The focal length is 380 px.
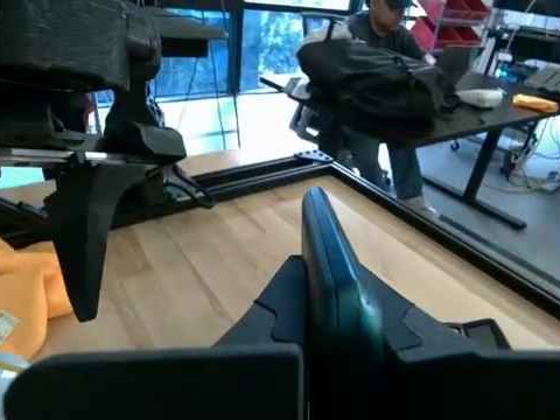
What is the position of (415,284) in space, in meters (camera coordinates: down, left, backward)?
(0.104, -0.191, -0.522)

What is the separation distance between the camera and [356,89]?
121.2cm

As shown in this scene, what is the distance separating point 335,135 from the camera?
1.366 meters

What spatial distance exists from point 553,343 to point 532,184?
290.3 centimetres

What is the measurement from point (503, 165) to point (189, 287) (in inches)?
129.52

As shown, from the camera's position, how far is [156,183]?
59.2 cm

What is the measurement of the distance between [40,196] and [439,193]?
2487 mm

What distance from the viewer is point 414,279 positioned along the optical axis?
0.529 meters

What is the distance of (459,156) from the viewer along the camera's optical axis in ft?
10.540

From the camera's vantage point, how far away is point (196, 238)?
22.22 inches

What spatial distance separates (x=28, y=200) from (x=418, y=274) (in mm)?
609

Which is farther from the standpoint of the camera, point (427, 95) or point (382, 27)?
point (382, 27)

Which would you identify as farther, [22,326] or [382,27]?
[382,27]

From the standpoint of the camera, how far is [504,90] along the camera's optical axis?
1.793 m

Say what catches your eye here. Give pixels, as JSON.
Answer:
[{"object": "dark slab", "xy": [328, 280]}]

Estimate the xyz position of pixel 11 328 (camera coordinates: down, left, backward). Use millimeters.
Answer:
(114, 259, -371)

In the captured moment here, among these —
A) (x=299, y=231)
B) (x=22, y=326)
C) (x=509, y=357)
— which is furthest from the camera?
(x=299, y=231)

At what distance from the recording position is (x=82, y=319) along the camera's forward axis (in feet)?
0.629
